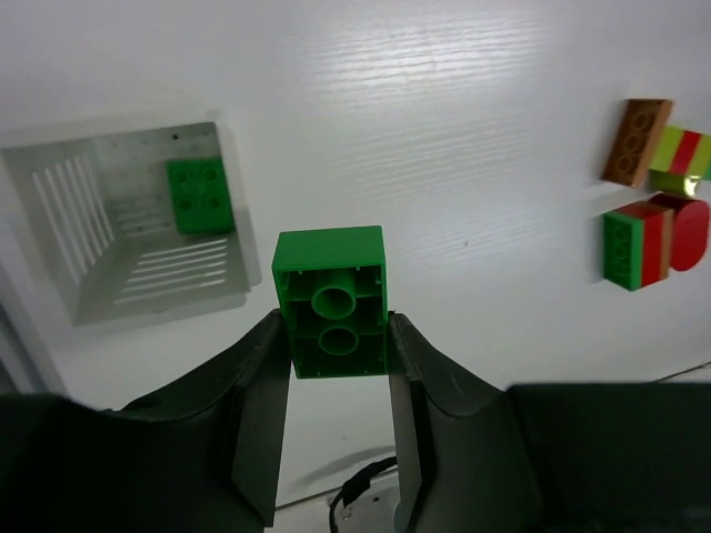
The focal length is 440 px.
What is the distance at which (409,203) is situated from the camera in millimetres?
314

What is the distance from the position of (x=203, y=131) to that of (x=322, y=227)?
3.80 inches

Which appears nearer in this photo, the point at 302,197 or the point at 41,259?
the point at 41,259

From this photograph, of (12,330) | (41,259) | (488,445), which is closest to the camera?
(488,445)

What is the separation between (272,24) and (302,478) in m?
0.352

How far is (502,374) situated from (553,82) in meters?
0.248

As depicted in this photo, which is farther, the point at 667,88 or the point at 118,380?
the point at 667,88

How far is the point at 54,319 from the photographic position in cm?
27.6

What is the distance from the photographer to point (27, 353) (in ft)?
0.927

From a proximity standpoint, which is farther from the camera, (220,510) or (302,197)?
(302,197)

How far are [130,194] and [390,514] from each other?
349 millimetres

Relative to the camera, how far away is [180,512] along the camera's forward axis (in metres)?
0.061

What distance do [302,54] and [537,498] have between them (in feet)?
0.893

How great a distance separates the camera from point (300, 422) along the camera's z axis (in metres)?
0.359

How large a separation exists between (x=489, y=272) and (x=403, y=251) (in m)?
0.079

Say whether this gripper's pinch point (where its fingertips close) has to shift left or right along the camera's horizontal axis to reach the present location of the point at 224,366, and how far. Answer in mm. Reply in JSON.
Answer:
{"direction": "left", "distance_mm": 23}

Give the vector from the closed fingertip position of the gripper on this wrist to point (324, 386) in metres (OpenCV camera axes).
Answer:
(-0.021, 0.079, 0.203)

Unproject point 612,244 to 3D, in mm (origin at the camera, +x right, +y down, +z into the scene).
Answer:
(214, -19, 366)

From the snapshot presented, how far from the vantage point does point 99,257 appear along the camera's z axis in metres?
0.222

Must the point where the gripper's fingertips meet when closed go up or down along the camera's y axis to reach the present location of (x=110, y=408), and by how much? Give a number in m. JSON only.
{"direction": "down", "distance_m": 0.082}

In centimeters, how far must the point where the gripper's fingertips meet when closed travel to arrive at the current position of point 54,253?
12.3

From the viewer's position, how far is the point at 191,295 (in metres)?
0.195

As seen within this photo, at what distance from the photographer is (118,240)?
25.6cm

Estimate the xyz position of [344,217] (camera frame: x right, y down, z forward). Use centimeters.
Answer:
(-1.0, -3.5, 30.4)

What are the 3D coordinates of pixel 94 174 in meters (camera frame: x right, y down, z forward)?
(-0.146, -0.051, 0.238)

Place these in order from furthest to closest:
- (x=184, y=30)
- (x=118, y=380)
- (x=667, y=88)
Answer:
(x=667, y=88), (x=118, y=380), (x=184, y=30)

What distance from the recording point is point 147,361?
0.996 feet
